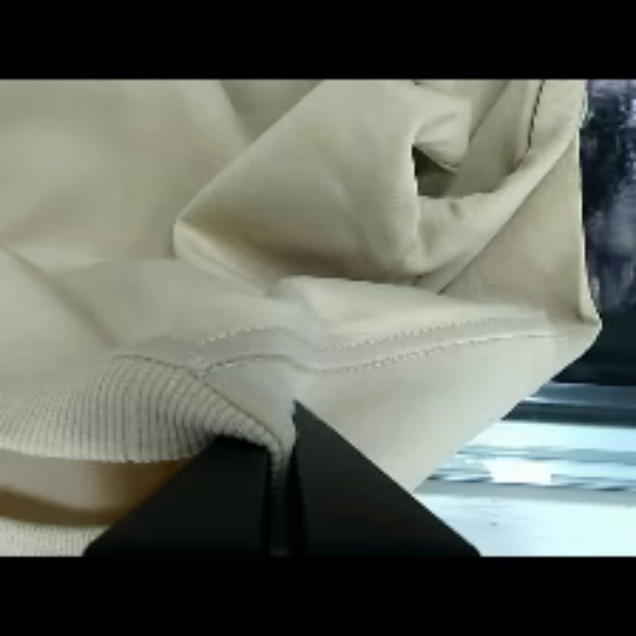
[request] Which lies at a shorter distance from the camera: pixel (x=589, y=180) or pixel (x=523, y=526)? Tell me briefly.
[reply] Pixel (x=589, y=180), it seems.
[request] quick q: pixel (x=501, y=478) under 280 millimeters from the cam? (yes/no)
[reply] No
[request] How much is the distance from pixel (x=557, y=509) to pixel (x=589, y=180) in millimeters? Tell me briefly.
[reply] About 186 millimeters apart.
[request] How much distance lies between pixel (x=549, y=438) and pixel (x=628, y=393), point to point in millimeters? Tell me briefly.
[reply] Roughly 47 millimeters in a straight line.
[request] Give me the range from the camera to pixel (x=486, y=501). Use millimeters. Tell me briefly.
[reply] Looks like 379 millimeters.
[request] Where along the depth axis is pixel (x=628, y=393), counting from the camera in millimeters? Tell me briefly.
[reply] It's 351 millimeters away.
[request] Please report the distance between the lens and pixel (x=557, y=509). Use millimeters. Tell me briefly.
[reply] About 377 millimeters from the camera.
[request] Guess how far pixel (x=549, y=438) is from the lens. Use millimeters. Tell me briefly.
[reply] Estimated at 364 millimeters.
